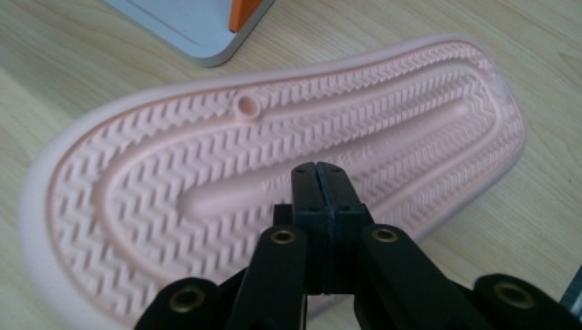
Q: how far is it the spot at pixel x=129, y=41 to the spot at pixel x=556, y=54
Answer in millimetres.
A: 312
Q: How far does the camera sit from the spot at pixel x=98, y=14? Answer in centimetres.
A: 23.0
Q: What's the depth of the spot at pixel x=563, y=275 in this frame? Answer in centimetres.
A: 18.9
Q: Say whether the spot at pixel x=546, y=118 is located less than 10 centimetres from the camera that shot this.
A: no
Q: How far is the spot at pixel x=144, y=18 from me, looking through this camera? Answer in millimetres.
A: 220
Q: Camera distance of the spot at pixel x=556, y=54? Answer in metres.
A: 0.210
